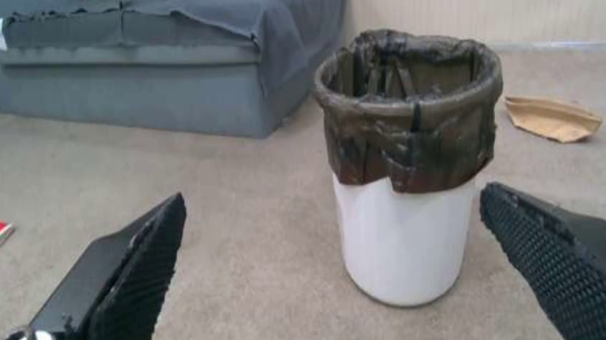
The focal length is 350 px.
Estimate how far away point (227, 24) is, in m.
0.89
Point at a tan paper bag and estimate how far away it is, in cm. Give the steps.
Position in the image: (551, 117)
Edge pixels: (546, 137), (555, 100)
Size in the image = √((555 - 546)² + (137 - 100)²) = 38 px
Physical size ≈ 9.0 cm
Distance = focal length · physical size / size in the image = 350 · 9.0 / 38 = 82.9 cm
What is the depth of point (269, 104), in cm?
100.0
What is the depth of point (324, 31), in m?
1.21
